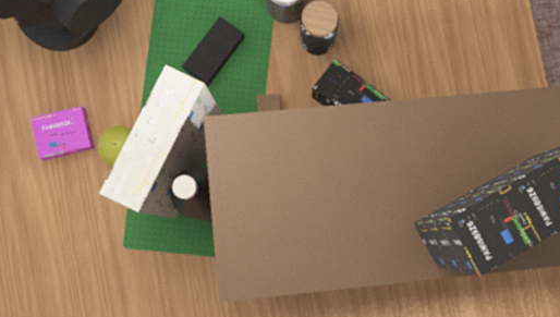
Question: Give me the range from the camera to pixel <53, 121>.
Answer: 126.7 cm

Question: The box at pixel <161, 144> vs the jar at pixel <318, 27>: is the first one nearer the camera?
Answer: Yes

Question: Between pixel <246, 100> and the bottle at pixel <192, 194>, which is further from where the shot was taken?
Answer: Pixel <246, 100>

